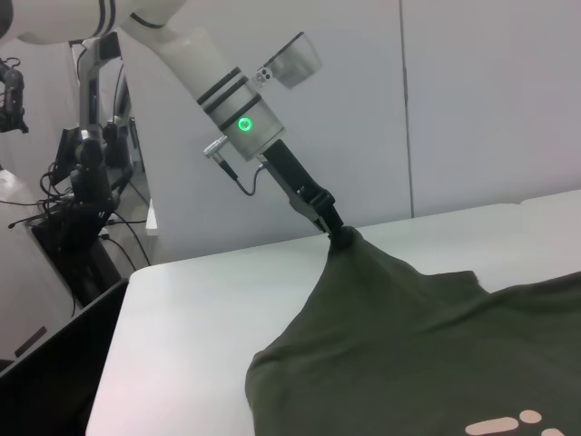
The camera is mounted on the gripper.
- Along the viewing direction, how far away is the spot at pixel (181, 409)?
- about 45.8 cm
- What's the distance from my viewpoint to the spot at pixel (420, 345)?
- about 47.8 cm
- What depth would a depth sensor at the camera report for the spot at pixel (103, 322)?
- about 70.3 cm
